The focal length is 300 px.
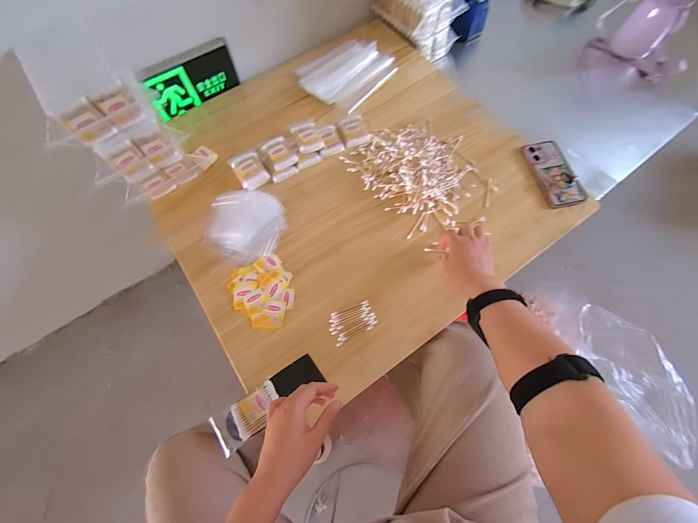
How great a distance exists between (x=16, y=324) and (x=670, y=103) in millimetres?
2179

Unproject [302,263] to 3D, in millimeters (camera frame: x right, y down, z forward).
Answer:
(-92, 4, 595)

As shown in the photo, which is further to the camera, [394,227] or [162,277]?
[162,277]

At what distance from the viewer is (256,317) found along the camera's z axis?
0.552 metres

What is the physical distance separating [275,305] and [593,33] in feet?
3.870

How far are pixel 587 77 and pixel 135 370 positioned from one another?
5.771ft

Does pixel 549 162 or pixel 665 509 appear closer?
pixel 665 509

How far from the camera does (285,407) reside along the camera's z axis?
38.4cm

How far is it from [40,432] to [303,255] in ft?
3.586

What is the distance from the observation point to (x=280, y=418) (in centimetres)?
37.5

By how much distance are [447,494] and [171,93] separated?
3.063 feet

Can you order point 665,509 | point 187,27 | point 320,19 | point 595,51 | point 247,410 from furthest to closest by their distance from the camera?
point 595,51 → point 320,19 → point 187,27 → point 247,410 → point 665,509

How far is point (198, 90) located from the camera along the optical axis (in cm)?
71.6

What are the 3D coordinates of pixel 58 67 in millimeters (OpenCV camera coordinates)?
(-453, -303, 466)

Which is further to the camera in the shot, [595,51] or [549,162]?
[595,51]

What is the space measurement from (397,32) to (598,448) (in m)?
0.975

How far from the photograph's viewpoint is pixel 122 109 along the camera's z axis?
49.8cm

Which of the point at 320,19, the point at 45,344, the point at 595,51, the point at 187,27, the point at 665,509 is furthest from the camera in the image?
the point at 45,344

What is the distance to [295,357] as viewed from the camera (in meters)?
0.530

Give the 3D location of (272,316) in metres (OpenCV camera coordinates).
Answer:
(-0.142, 0.103, 0.552)

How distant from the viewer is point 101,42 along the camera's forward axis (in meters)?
0.512

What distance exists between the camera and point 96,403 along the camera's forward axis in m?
0.977

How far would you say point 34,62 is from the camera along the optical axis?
44.2 centimetres
